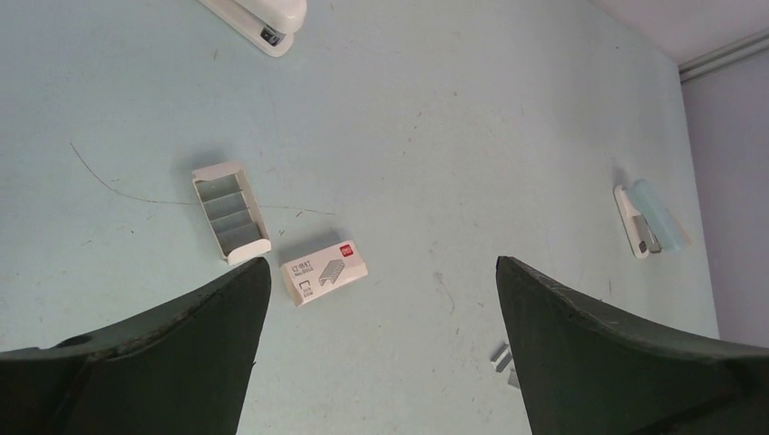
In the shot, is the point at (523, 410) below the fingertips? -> yes
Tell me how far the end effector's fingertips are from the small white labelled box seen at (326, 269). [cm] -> 12.9 cm
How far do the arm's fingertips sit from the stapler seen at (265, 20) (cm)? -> 20.6 cm
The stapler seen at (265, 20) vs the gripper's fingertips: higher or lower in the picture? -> higher
